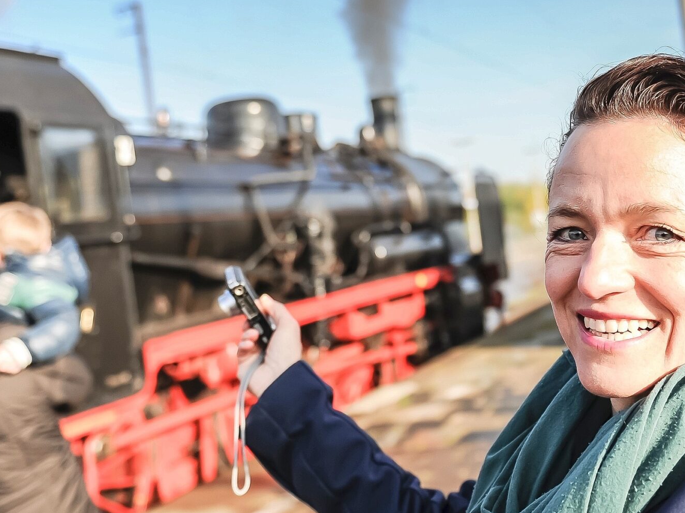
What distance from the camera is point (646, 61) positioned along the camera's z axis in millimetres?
1169

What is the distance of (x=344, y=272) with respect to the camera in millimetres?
9239

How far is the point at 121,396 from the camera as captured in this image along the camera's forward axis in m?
5.30

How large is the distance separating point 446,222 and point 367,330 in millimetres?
3759

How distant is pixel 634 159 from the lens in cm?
108

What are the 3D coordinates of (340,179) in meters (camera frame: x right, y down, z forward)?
(0.00, -0.90, 9.41)

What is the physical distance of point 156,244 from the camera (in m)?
6.38

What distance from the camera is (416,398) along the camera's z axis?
7730mm

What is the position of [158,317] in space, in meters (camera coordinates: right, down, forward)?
(-1.40, 0.47, 6.45)

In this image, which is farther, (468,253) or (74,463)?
(468,253)

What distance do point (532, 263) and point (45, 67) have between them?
25165 millimetres

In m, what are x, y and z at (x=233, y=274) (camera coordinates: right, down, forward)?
(-0.24, 0.04, 1.88)

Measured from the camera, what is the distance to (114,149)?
570cm

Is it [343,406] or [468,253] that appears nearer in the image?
[343,406]

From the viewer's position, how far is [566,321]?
3.93ft

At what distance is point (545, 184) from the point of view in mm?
1497

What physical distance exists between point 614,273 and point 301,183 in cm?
745

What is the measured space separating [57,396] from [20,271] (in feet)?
2.50

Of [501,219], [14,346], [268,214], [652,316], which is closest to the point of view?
[652,316]

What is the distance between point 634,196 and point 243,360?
1041 mm

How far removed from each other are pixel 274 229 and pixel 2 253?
4322 millimetres

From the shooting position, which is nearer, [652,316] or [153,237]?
[652,316]

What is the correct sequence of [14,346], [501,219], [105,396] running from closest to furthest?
1. [14,346]
2. [105,396]
3. [501,219]
